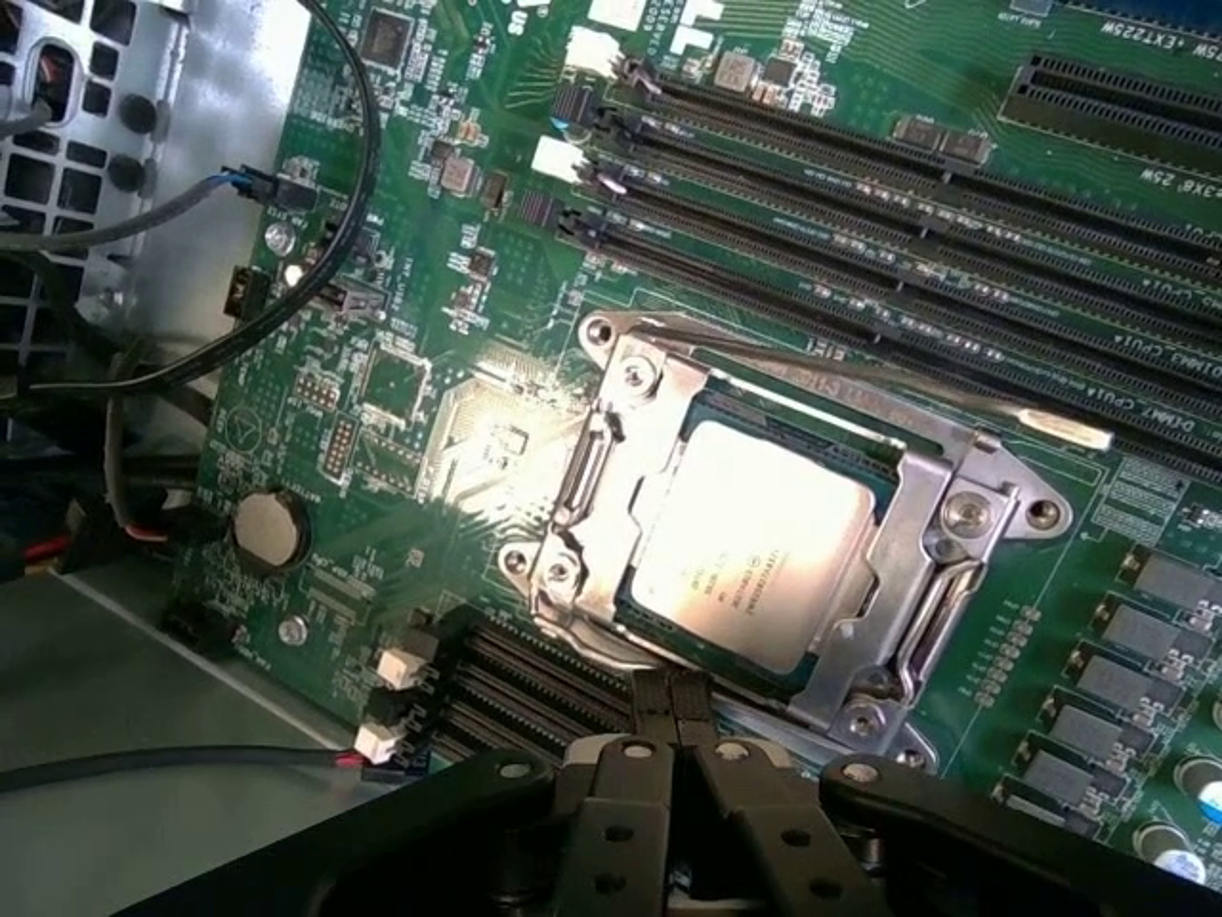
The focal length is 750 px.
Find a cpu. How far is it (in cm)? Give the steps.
Location: (745, 541)
Endpoints: (703, 639), (795, 455)
Apparent span = sqrt((795 - 703)^2 + (639 - 455)^2) = 206 px
Physical span: about 4.2 cm
Distance = focal length * physical span / apparent span = 750 * 4.2 / 206 = 15.3 cm
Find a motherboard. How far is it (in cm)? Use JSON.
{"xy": [411, 287], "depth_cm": 17.6}
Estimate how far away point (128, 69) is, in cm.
20.5
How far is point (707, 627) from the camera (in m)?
0.154
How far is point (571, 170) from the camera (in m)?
0.143
